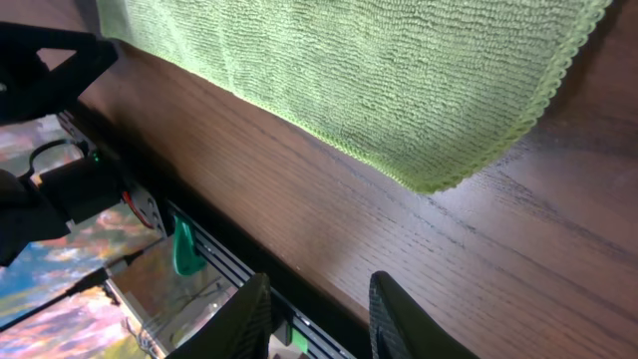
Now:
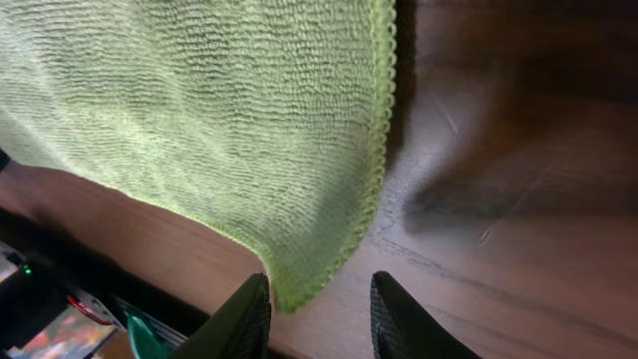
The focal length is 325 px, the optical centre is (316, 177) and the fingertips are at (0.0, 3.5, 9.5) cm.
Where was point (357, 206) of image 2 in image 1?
[512, 119]
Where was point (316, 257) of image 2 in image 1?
[450, 161]
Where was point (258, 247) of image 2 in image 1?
[371, 156]
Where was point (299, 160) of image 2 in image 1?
[455, 74]
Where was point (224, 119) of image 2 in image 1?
[400, 20]
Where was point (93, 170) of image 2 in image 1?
[212, 64]
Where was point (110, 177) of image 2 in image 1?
[232, 71]
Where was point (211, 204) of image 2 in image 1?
[328, 114]
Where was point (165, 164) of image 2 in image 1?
[298, 65]
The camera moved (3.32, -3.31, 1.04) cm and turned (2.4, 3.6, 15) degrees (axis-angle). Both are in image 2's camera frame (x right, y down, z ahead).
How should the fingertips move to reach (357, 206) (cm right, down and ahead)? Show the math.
Same point in image 1: (512, 119)
Lens distortion: small
With the camera's turn undone = (512, 119) rotated by (-2.4, -3.6, -15) degrees = (465, 90)
Parallax in y = 90 − 206 = -116 px
Pixels from centre = 90 − 177 = -87 px
Depth = (focal length × move down − pixels from centre × move ahead) / parallax = (325 × (-3.31) − (-87) × 1.04) / (-116) = (-1075.75 − (-90.48)) / (-116) = -985.27 / (-116) = 8.5 cm
Right of the camera = (x − centre x) × depth / focal length = (357 − 316) × 8.5 / 325 = 1.1 cm
Down from the camera = (y − centre y) × depth / focal length = (206 − 177) × 8.5 / 325 = 0.8 cm
Offset = (right, down, depth) − fingertips = (1.1, 0.8, 8.5) − (0.0, 3.5, 9.5) = (1.1, -2.7, -1.0) cm
Between the fingers? no
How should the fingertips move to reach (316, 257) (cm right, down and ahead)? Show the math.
Same point in image 1: (450, 161)
Lens distortion: small
With the camera's turn undone = (450, 161) rotated by (-2.4, -3.6, -15) degrees = (420, 144)
Parallax in y = 144 − 257 = -113 px
Pixels from centre = 144 − 177 = -33 px
Depth = (focal length × move down − pixels from centre × move ahead) / parallax = (325 × (-3.31) − (-33) × 1.04) / (-113) = (-1075.75 − (-34.32)) / (-113) = -1041.43 / (-113) = 9.2 cm
Right of the camera = (x − centre x) × depth / focal length = (316 − 316) × 9.2 / 325 = 0.0 cm
Down from the camera = (y − centre y) × depth / focal length = (257 − 177) × 9.2 / 325 = 2.3 cm
Offset = (right, down, depth) − fingertips = (0.0, 2.3, 9.2) − (0.0, 3.5, 9.5) = (0.0, -1.2, -0.3) cm
Between the fingers? maybe
